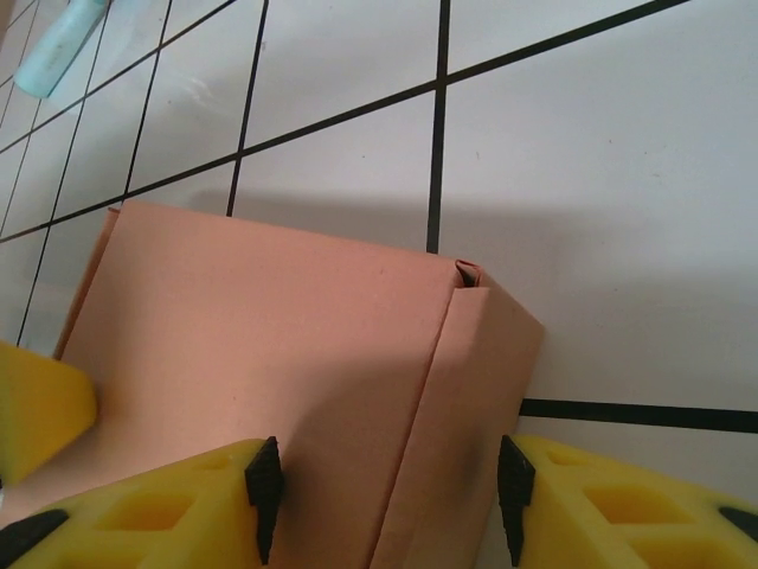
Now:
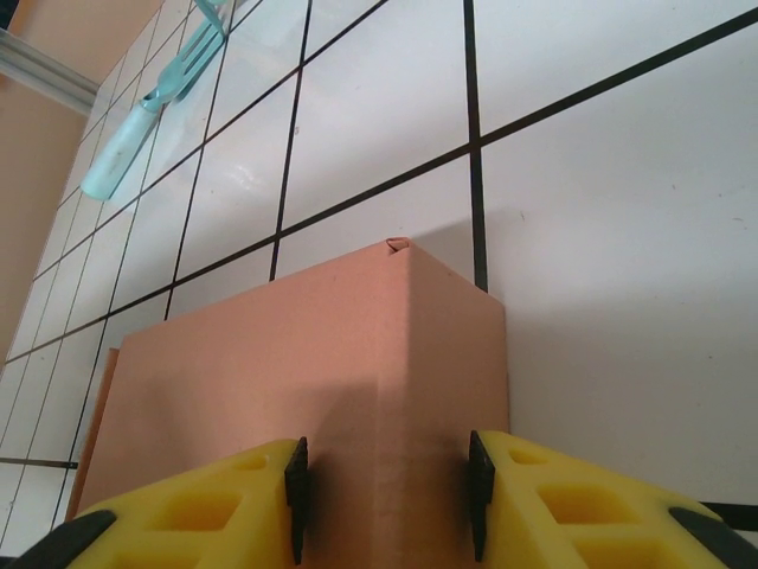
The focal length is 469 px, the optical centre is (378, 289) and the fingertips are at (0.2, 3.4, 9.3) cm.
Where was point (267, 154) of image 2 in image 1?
[228, 70]
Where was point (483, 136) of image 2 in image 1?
[450, 75]
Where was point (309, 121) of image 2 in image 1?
[277, 36]
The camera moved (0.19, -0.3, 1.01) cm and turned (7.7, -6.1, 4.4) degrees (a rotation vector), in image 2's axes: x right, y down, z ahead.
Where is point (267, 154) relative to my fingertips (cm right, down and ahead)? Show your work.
In image 1: (228, 70)
Lens distortion: small
Without the rotation = (228, 70) rotated by (-7.7, 6.1, -4.4) degrees = (275, 157)
Disparity in x = 275 - 267 = 8 px, too small to triangulate
Estimated depth ≈ 23.8 cm
Right of the camera = (x - centre x) * depth / focal length = (267 - 378) * 23.8 / 469 = -5.6 cm
Down from the camera = (y - centre y) * depth / focal length = (154 - 289) * 23.8 / 469 = -6.9 cm
Offset = (right, down, depth) - fingertips = (-5.6, -6.9, 23.8) - (0.2, 3.4, 9.3) = (-5.8, -10.3, 14.5) cm
Between the fingers? no
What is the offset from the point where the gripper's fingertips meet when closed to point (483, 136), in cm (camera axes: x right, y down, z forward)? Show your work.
In image 1: (450, 75)
Lens distortion: small
Without the rotation = (450, 75) rotated by (-7.7, 6.1, -4.4) degrees = (483, 137)
Disparity in y = 137 - 136 = 1 px, too small to triangulate
Estimated depth ≈ 14.3 cm
Right of the camera = (x - centre x) * depth / focal length = (483 - 378) * 14.3 / 469 = 3.2 cm
Down from the camera = (y - centre y) * depth / focal length = (136 - 289) * 14.3 / 469 = -4.7 cm
Offset = (right, down, depth) - fingertips = (3.2, -4.7, 14.3) - (0.2, 3.4, 9.3) = (3.0, -8.1, 5.0) cm
Between the fingers? no
